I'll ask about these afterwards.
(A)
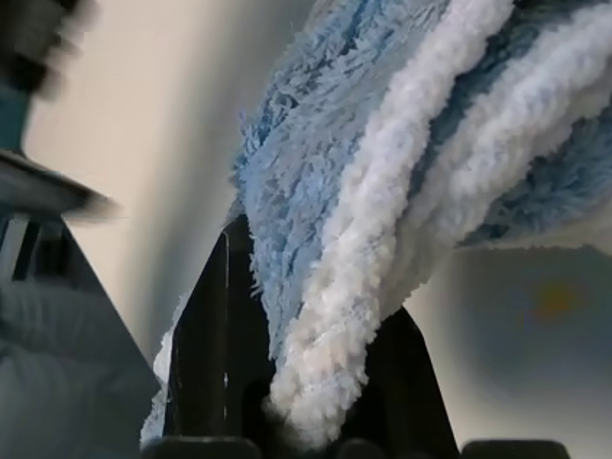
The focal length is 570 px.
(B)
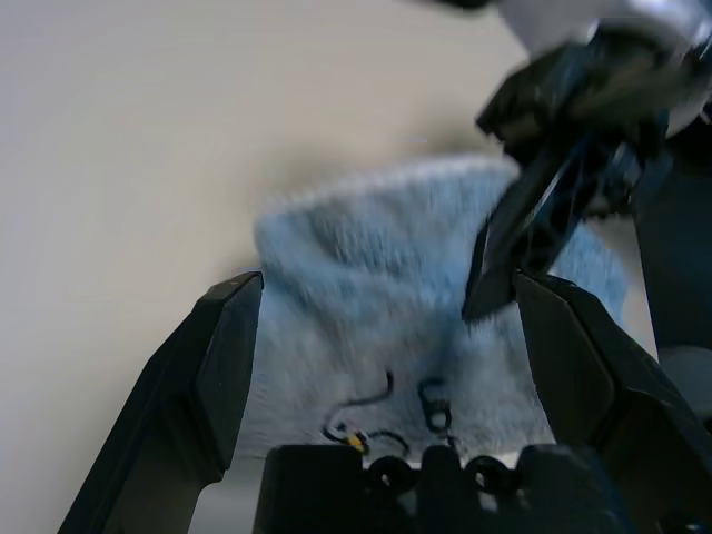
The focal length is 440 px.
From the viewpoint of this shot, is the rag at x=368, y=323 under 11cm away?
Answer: No.
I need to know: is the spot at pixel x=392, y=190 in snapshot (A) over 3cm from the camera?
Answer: Yes.
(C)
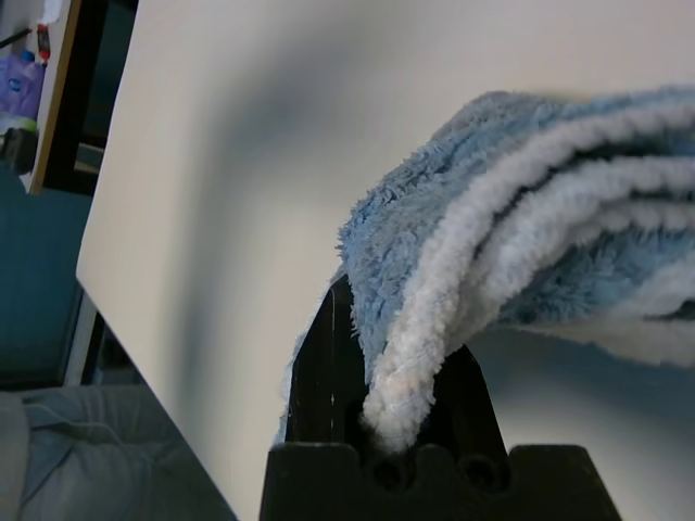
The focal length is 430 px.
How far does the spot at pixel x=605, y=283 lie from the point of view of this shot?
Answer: 9.5cm.
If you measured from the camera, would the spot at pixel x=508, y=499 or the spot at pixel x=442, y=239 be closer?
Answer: The spot at pixel x=508, y=499.
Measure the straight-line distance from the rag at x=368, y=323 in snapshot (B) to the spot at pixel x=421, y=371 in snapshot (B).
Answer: 2.6cm.
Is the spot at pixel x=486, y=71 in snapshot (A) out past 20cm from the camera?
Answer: No.
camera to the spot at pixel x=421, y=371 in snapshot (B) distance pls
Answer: 15.3cm.
